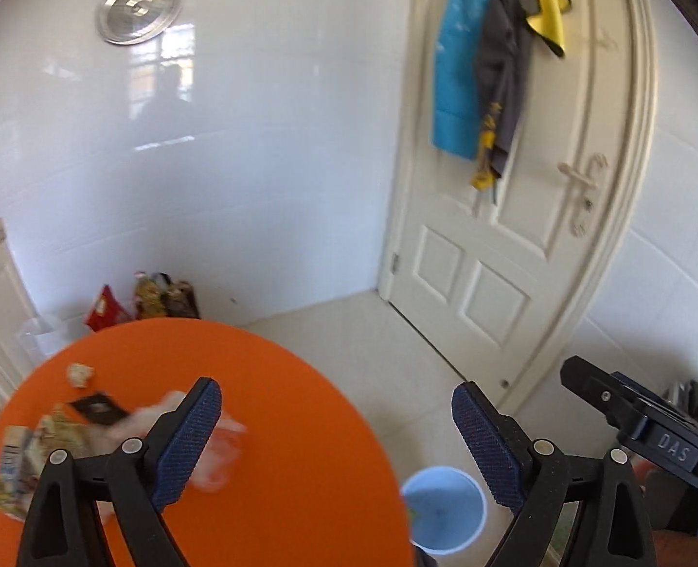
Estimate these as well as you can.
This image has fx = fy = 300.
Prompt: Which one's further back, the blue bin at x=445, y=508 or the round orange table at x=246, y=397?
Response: The blue bin

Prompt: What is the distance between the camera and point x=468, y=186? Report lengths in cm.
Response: 119.9 cm

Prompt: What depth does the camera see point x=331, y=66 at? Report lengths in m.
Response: 1.085 m

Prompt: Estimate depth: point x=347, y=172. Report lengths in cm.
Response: 146.5 cm

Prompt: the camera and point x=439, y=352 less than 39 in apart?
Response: No

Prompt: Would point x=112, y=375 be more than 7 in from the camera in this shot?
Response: Yes

